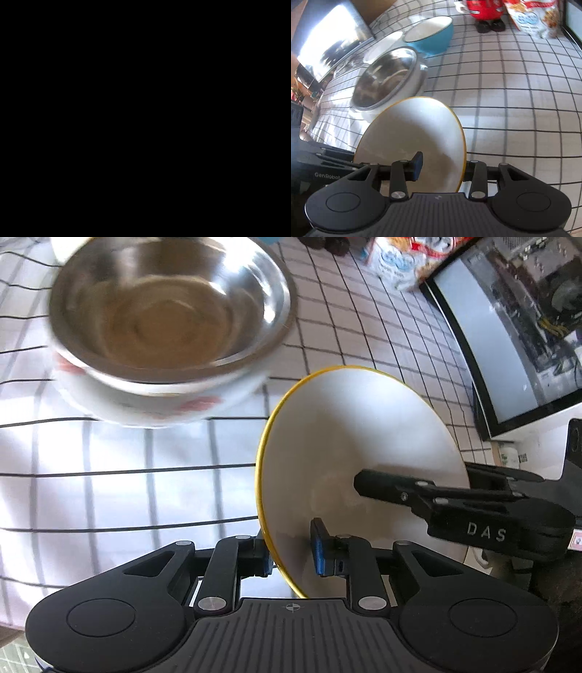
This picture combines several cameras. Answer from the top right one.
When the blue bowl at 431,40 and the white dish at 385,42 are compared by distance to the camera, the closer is the blue bowl.
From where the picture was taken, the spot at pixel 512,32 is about two hundred seventy-five millimetres away.
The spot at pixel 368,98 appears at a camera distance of two hundred seventy-eight millimetres.
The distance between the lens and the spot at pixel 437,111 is one hundred thirty-four millimetres.
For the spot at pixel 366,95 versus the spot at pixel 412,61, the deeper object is the spot at pixel 366,95.
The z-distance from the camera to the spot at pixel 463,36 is three hundred thirty-four millimetres.
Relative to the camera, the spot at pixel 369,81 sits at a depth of two hundred ninety-three millimetres.
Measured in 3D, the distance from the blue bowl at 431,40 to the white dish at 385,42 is two hundred nineteen millimetres.
